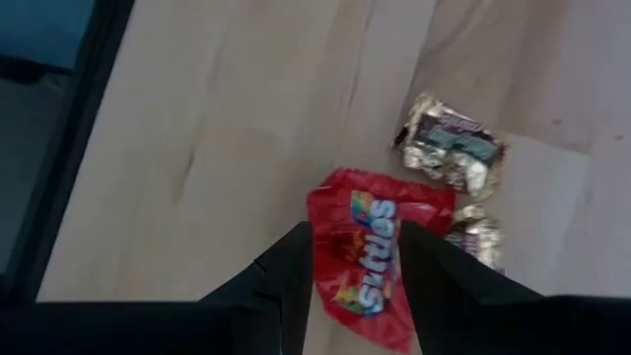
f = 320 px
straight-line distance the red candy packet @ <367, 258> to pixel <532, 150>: 4 inches
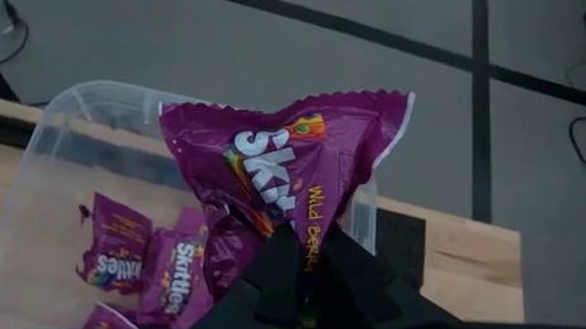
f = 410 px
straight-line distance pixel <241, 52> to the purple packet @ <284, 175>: 56 inches
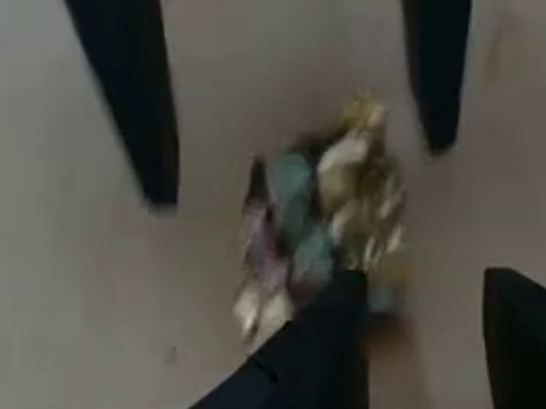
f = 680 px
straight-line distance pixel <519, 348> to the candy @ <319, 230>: 2 inches
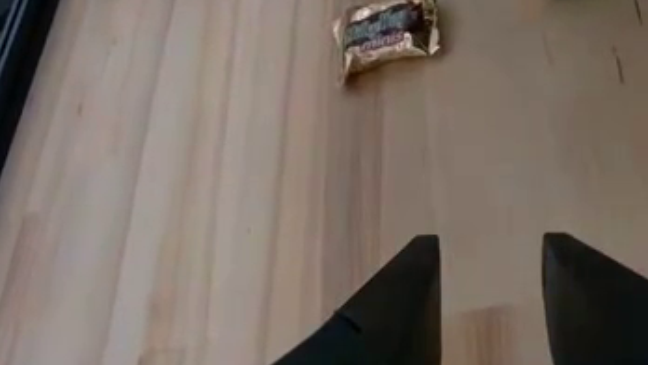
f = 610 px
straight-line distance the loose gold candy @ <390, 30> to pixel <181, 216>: 5 inches
